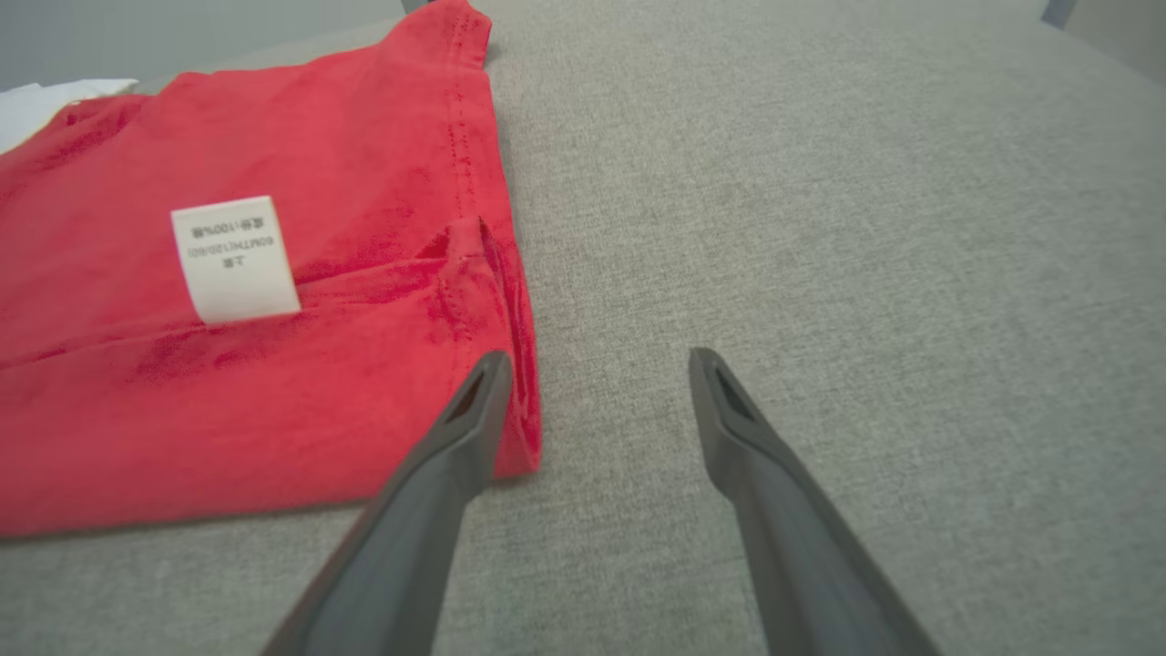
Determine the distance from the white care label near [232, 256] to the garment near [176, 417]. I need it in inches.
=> approximately 1.8 inches
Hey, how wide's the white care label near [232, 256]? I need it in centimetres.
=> approximately 2.6 centimetres
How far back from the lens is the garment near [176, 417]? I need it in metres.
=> approximately 0.115 metres
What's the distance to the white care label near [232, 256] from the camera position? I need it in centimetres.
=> approximately 11.7 centimetres
